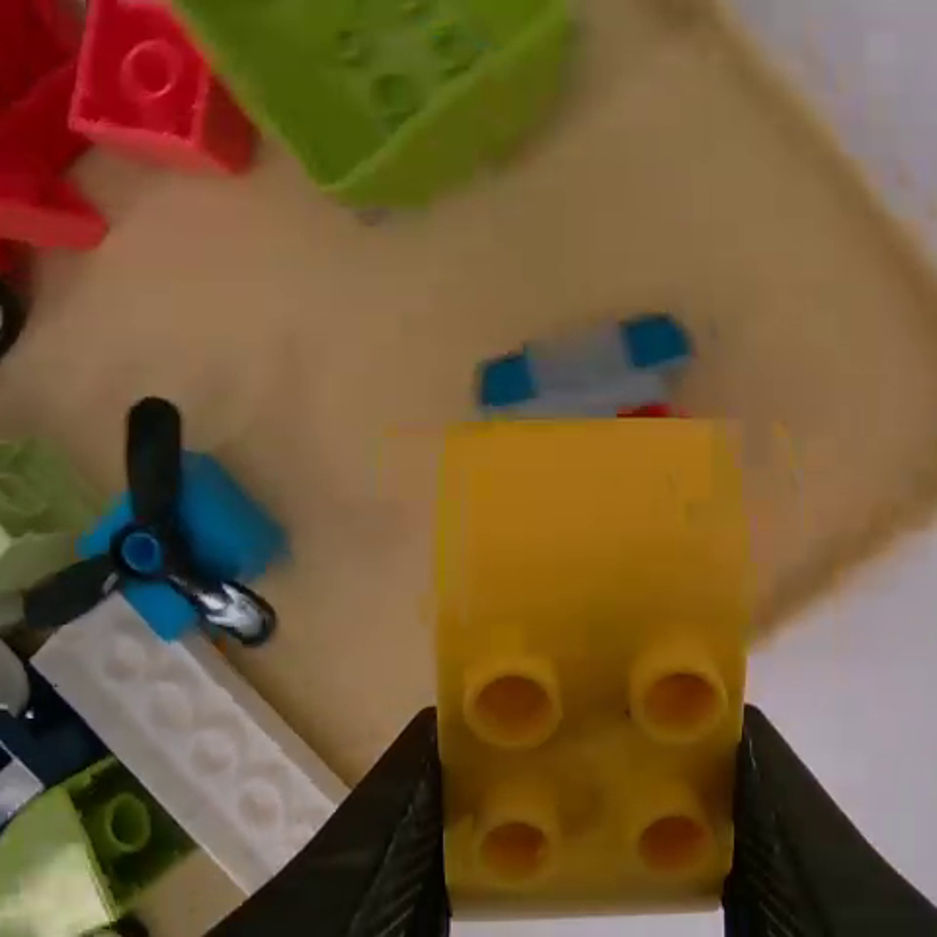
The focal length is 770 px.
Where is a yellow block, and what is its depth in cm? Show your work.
Location: (596, 594)
Edge pixels: (440, 667), (744, 667)
Span in pixels = 744 − 440 = 304 px
Real span ≈ 3.1 cm
Depth = focal length × real span ÷ span in pixels = 770 × 3.1 ÷ 304 = 7.9 cm
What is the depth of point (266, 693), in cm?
18.9
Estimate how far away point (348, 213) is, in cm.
18.3
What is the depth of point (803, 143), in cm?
17.0
